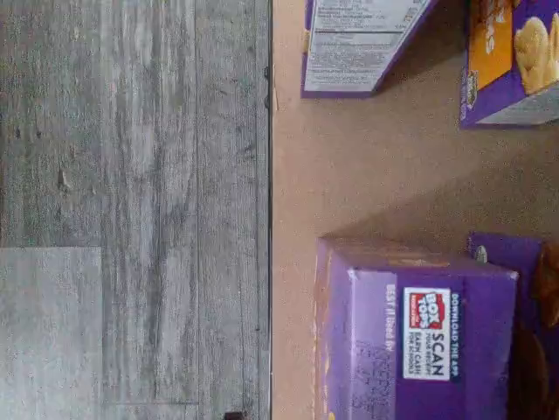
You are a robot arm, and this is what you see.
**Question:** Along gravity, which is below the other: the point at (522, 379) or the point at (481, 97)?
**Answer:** The point at (481, 97)

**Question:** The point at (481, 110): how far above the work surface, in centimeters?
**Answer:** 3.9 centimetres

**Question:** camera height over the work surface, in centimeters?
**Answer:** 34.9 centimetres

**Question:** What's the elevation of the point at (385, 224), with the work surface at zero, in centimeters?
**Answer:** 0.0 centimetres

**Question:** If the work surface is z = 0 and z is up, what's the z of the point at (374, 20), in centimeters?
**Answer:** 14.1 centimetres

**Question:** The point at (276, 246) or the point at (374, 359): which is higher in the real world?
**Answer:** The point at (374, 359)

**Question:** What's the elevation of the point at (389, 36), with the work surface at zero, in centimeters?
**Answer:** 12.3 centimetres

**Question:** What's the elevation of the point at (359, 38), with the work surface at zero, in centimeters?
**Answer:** 12.0 centimetres

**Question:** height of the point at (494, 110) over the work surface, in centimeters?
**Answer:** 5.6 centimetres

